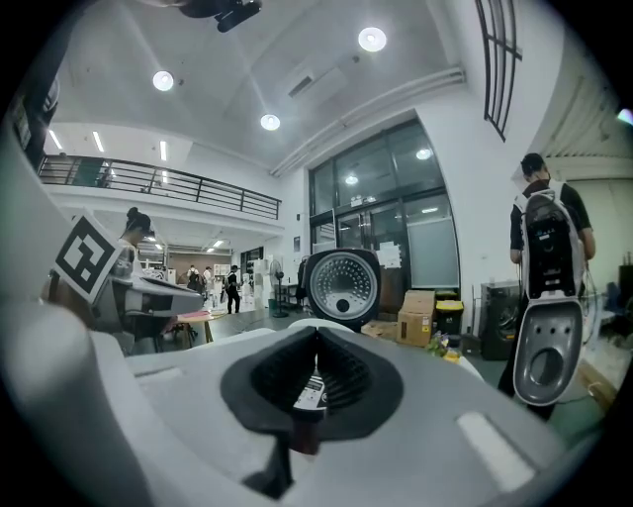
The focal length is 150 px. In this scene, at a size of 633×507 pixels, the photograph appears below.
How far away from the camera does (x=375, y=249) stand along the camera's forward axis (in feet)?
10.079

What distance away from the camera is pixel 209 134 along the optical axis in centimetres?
292.8

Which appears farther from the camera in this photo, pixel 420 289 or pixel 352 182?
pixel 352 182

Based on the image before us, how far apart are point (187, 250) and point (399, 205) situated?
8555mm

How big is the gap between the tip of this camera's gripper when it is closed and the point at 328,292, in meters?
0.414

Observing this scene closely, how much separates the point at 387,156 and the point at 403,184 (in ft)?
2.873

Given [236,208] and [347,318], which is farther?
[236,208]

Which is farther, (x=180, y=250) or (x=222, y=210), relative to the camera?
(x=180, y=250)

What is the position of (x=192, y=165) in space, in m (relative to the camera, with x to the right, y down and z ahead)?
(-3.418, -2.407, 2.981)

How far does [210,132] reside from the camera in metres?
2.879

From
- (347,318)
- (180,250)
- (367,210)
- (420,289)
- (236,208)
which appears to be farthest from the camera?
(180,250)

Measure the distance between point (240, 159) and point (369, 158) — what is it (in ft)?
12.894

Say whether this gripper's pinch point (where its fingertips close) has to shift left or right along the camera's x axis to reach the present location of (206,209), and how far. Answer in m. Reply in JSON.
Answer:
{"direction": "left", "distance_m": 2.682}

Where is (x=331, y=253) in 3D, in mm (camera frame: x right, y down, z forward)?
(47, -4, 496)

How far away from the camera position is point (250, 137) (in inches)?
135.54

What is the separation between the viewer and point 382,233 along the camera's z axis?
9.782ft

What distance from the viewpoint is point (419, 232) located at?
2489mm

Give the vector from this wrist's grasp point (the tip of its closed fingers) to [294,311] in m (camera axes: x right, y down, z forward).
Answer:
(-0.641, 1.518, 3.802)

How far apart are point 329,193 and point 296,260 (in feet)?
7.195

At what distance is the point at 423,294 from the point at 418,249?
879 millimetres

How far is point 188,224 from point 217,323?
250.4 centimetres

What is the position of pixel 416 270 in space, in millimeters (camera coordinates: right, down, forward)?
(1867, 314, 2500)

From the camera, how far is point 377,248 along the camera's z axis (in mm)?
3047

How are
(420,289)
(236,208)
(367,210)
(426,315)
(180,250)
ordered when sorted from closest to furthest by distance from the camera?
(426,315), (420,289), (367,210), (236,208), (180,250)

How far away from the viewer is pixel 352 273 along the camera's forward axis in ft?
1.577

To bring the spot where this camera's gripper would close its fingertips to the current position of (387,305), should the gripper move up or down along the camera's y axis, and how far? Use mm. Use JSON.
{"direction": "down", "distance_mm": 1006}

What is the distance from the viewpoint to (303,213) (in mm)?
4263
